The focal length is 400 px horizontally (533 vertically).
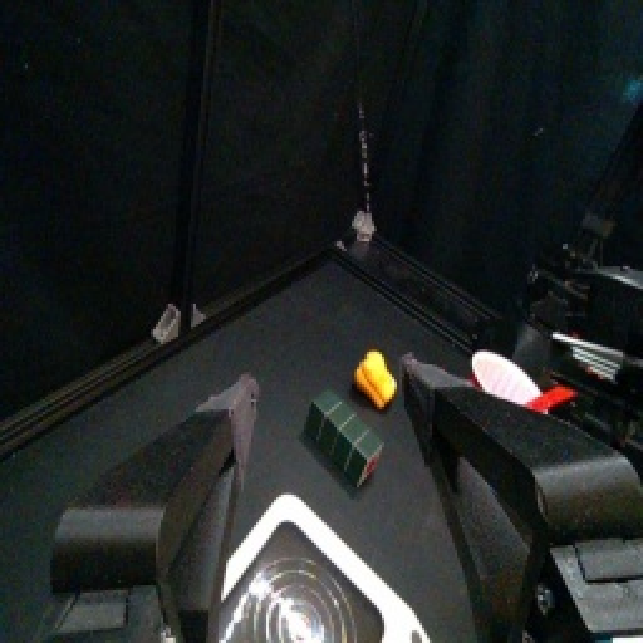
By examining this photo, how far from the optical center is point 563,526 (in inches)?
2.80

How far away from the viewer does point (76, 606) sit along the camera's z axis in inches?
2.67

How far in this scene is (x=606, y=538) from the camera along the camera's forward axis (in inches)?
2.83

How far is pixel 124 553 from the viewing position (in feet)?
0.225

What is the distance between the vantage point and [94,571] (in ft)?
0.223

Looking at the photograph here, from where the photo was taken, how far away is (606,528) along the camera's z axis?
0.072m

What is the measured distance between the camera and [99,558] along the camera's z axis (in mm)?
68
